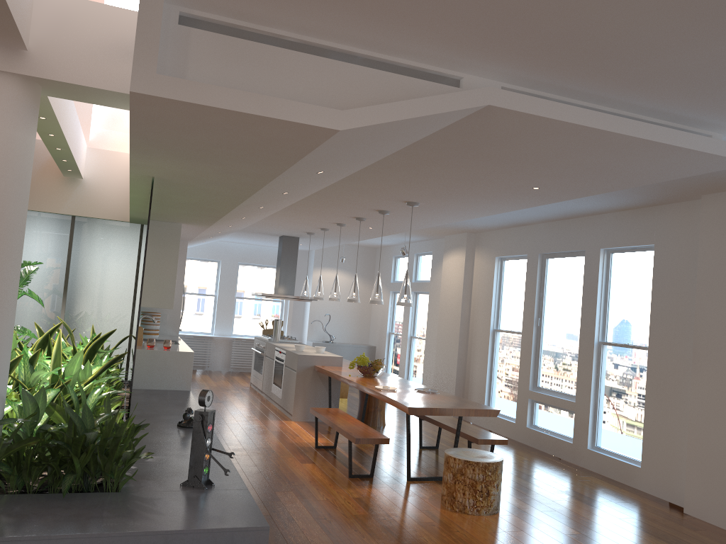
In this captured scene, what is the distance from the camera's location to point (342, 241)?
1022cm

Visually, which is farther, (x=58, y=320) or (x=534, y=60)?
(x=58, y=320)

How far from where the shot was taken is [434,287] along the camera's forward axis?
1030 centimetres

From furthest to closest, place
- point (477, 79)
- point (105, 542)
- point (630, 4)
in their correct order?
point (477, 79)
point (105, 542)
point (630, 4)

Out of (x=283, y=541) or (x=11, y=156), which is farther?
(x=283, y=541)

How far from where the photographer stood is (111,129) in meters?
7.67

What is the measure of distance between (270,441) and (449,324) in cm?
377

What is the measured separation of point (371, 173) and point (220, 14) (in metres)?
2.27

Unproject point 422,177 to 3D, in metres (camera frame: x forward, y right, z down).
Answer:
(4.82, 0.46, -0.73)

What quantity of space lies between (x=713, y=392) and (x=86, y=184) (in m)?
6.81

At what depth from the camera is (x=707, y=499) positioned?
510 cm

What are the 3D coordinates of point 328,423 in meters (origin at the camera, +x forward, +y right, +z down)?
(6.02, -0.33, 1.46)

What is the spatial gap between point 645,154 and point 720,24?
1.30m

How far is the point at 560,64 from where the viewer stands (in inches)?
116

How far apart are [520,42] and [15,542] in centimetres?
310

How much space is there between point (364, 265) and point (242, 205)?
24.4ft

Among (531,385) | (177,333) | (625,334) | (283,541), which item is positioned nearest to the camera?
(283,541)

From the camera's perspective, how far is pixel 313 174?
431 cm

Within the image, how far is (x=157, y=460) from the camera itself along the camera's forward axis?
417 cm

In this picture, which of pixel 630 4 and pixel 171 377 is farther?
pixel 171 377

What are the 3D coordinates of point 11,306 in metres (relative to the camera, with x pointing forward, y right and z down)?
(3.40, -1.90, 0.19)

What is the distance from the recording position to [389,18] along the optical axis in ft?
8.58

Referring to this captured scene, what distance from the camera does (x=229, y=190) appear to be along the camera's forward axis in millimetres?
4644
